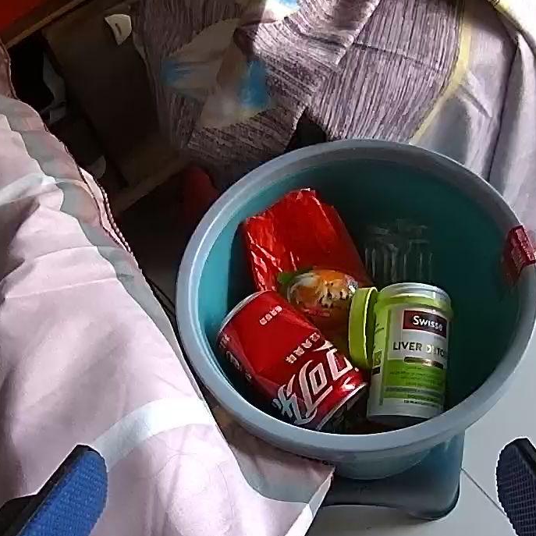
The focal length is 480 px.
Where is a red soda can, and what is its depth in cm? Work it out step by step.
Position in the image: (271, 344)
Edge pixels: (232, 309), (343, 417)
Apparent size = √((343 - 232)² + (417 - 309)²) = 155 px
Physical size ≈ 10.1 cm
Distance from the camera = focal length · physical size / apparent size = 480 · 10.1 / 155 = 31.3 cm
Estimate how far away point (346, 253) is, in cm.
36.2
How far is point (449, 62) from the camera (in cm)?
35.9
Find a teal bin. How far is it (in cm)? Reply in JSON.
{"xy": [376, 182], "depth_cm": 36.0}
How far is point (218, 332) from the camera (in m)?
0.317
